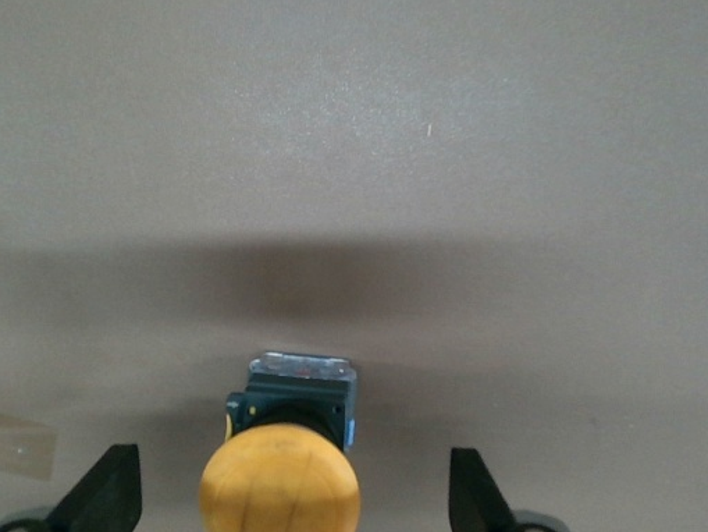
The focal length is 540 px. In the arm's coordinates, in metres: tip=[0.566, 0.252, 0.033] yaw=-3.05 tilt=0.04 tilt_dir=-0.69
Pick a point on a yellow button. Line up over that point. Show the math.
Yellow button: pixel (278, 488)
Spot straight below the gripper: (300, 462)
Error right in the picture ≈ -0.002 m
Error up in the picture ≈ 0.011 m (as if seen from straight overhead; perspective puts the point's pixel below the landing spot)
Picture right, in the arm's axes = (cos(yaw), sin(yaw)) = (cos(-3.05), sin(-3.05)) = (-0.996, -0.091)
Picture up, in the arm's axes = (-sin(yaw), cos(yaw)) = (0.091, -0.996)
Move = error right × picture right + error up × picture up = -0.002 × (-0.996, -0.091) + 0.011 × (0.091, -0.996) = (0.003, -0.011) m
New position = tip + move = (0.566, 0.252) + (0.003, -0.011) = (0.569, 0.241) m
Length of the move = √(0.003² + (-0.011)²) = 0.011 m
Lined up to begin with (within 0.02 m)? 0.011 < 0.02, so yes
